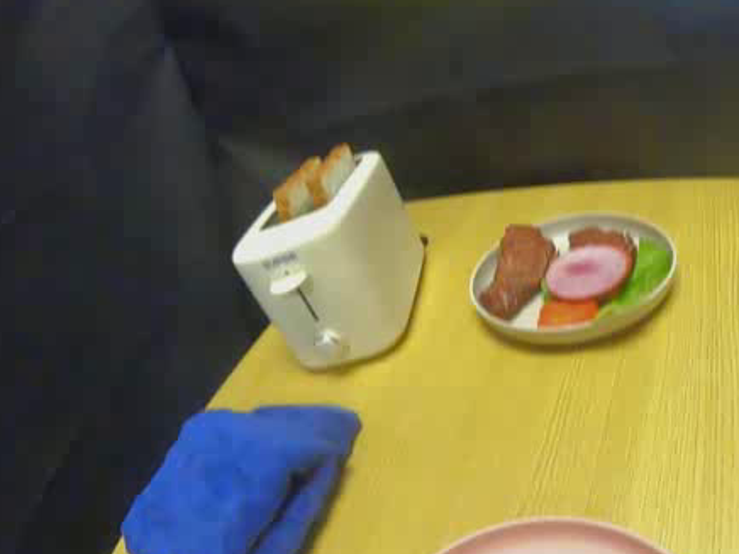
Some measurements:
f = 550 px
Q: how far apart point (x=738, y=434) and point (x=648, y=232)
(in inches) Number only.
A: 11.0
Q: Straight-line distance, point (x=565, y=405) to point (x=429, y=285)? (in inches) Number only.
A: 10.3
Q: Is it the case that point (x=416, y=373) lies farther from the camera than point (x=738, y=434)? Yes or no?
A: yes
